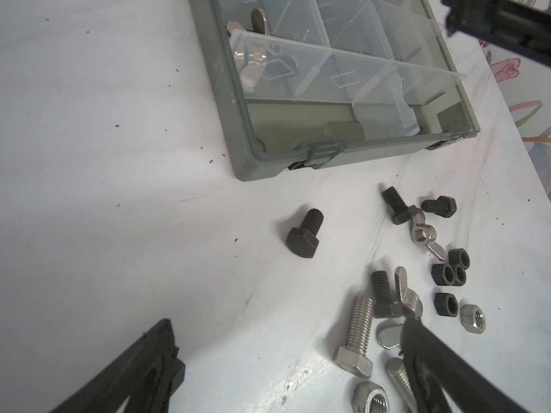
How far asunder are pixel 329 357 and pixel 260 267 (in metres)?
0.080

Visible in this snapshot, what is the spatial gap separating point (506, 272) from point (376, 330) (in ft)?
0.873

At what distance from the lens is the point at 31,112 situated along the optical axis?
12.9 cm

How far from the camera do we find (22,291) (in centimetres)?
11.3

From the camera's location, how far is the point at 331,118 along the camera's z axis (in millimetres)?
223

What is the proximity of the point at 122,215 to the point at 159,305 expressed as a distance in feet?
0.168

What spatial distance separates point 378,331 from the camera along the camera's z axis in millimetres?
192

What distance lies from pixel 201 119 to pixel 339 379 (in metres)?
0.201

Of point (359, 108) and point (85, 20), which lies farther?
point (359, 108)

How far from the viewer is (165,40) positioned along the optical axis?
0.170 meters

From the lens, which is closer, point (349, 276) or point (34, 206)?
point (34, 206)

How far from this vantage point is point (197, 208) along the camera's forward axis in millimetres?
153

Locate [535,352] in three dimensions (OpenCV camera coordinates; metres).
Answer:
(0.347, 0.182, 0.293)

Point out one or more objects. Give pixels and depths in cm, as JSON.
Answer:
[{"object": "silver wing nut", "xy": [424, 236], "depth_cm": 23.2}, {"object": "silver hex nut", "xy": [472, 318], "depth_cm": 23.4}]

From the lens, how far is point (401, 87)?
189 mm

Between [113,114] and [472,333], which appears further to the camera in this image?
[472,333]

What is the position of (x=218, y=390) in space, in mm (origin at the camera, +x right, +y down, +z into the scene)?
(-32, 97, 136)

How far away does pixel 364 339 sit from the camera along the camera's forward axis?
165 mm
